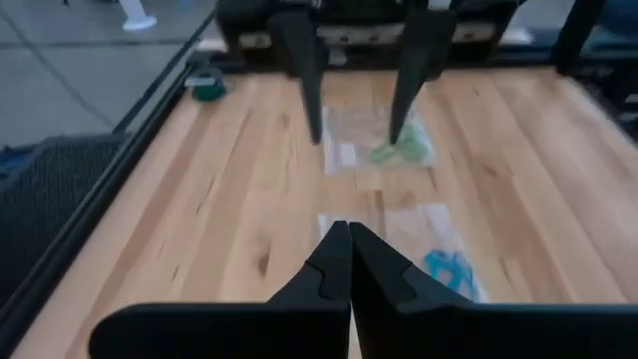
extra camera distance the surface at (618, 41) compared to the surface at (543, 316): 58.1cm.
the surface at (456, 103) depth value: 54.8cm.
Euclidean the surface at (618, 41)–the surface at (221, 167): 77.2cm.
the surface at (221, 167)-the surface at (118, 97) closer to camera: The surface at (221, 167).
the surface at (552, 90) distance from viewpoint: 56.1cm.
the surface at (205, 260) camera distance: 35.9cm.
